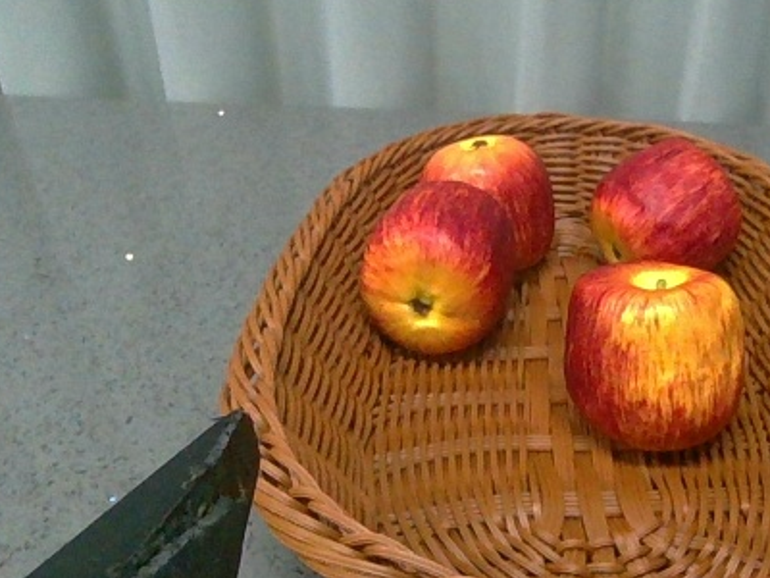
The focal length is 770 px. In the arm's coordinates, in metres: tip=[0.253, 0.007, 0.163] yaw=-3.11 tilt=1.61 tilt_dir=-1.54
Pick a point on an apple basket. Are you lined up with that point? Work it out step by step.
Apple basket: pixel (586, 573)
Spot straight below the gripper: below the picture
Error right in the picture ≈ 0.023 m
Error up in the picture ≈ 0.092 m
Picture right, in the arm's axes = (cos(yaw), sin(yaw)) = (cos(-3.11), sin(-3.11)) = (-1.000, -0.032)
Picture up, in the arm's axes = (-sin(yaw), cos(yaw)) = (0.032, -1.000)
Move = error right × picture right + error up × picture up = 0.023 × (-1.000, -0.032) + 0.092 × (0.032, -1.000) = (-0.020, -0.093) m
New position = tip + move = (0.253, 0.007) + (-0.020, -0.093) = (0.233, -0.086) m
Distance to move = √((-0.020)² + (-0.093)²) = 0.095 m
Lined up (within 0.02 m)? 0.095 ≥ 0.02, so no
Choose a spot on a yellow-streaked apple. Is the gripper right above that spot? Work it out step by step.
Yellow-streaked apple: pixel (501, 164)
Spot straight below the gripper: below the picture
Error right in the picture ≈ -0.005 m
Error up in the picture ≈ 0.270 m
Picture right, in the arm's axes = (cos(yaw), sin(yaw)) = (cos(-3.11), sin(-3.11)) = (-1.000, -0.032)
Picture up, in the arm's axes = (-sin(yaw), cos(yaw)) = (0.032, -1.000)
Move = error right × picture right + error up × picture up = -0.005 × (-1.000, -0.032) + 0.270 × (0.032, -1.000) = (0.014, -0.270) m
New position = tip + move = (0.253, 0.007) + (0.014, -0.270) = (0.267, -0.263) m
Distance to move = √(0.014² + (-0.270)²) = 0.270 m
Lined up (within 0.02 m)? 0.270 ≥ 0.02, so no
